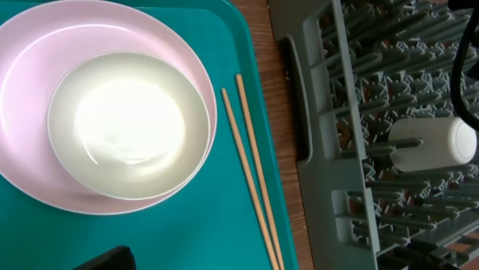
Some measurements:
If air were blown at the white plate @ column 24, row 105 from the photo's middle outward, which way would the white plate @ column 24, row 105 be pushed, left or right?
left

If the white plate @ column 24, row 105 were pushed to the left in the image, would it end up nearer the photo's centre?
no

